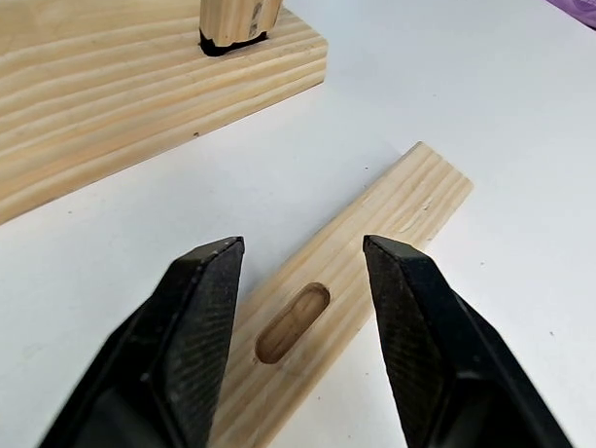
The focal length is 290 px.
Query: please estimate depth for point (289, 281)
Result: 11.8 centimeters
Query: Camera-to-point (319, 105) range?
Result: 19.8 centimeters
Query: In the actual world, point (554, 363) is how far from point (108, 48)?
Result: 26.0 centimeters
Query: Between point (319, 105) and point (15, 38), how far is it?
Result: 16.4 centimeters
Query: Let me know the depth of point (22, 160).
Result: 12.0 centimeters
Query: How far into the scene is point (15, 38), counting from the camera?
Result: 14.6 centimeters
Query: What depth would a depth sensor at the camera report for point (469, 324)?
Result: 5.8 centimeters
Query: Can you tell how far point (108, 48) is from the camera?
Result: 15.3 centimeters
